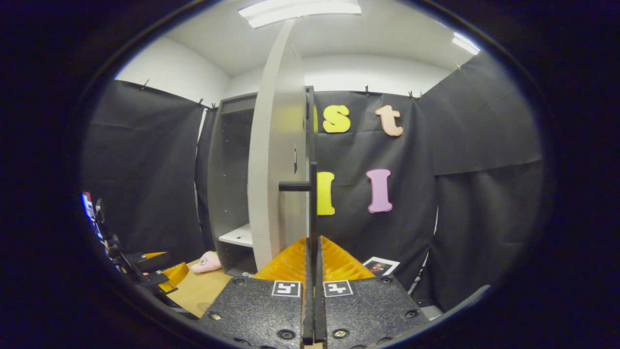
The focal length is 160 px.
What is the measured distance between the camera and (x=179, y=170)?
0.71m

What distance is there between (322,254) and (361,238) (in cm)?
91.1

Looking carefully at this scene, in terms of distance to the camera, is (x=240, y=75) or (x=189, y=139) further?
(x=240, y=75)

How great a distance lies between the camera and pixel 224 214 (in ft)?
1.70

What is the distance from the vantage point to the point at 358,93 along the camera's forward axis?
0.98 metres

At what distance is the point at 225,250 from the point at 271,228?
568 millimetres

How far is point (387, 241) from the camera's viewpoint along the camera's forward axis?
84.8cm

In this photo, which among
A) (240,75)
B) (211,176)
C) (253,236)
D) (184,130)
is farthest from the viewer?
(240,75)

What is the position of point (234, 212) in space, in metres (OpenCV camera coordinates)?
(-0.318, 0.158, 0.570)

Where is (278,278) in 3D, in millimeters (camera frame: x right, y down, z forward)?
(-20, 69, 75)

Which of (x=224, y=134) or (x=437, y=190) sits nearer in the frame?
(x=224, y=134)

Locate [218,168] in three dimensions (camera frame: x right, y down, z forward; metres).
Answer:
(-0.337, -0.040, 0.489)

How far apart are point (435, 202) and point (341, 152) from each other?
28.87 inches

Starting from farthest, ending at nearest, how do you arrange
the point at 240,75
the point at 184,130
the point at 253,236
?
the point at 240,75 > the point at 184,130 > the point at 253,236

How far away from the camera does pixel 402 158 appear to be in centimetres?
84.2

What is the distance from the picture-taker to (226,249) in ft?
1.61

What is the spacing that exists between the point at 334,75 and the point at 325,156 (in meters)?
0.83

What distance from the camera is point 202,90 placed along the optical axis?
42.35 inches

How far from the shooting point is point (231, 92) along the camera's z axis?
125.3cm

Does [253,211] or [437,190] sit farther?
[437,190]

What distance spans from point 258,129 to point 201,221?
3.654ft

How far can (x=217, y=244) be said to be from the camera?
463 mm

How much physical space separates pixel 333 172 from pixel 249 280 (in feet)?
3.02
